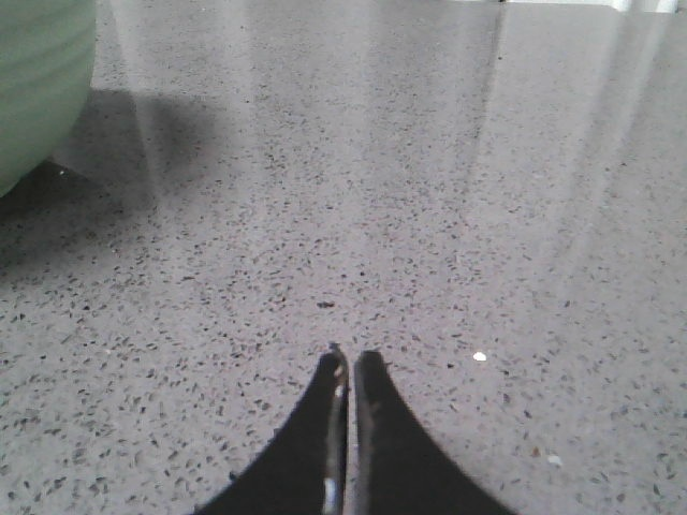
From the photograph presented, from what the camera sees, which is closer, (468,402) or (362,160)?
(468,402)

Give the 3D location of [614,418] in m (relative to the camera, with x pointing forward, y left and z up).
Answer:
(0.156, -0.079, -0.051)

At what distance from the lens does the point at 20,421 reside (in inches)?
5.93

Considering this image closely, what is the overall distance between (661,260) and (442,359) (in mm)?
112

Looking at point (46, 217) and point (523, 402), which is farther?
point (46, 217)

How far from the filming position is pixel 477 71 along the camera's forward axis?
0.399 meters

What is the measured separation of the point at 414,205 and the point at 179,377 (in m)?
0.132

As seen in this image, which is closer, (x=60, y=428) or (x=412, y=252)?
(x=60, y=428)

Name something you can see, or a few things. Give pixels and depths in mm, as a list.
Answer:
- bowl [38, 87]: 192 mm

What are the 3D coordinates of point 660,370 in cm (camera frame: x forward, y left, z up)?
(17.1, -10.1, -4.0)

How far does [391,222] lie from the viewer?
0.235 m

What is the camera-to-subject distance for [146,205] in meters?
0.241

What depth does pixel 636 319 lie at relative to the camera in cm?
19.0

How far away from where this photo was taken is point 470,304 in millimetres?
194

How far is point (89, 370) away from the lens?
16.6cm

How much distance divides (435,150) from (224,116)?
5.12 inches

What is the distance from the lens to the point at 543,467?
0.143m

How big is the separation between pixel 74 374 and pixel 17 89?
10.1 cm
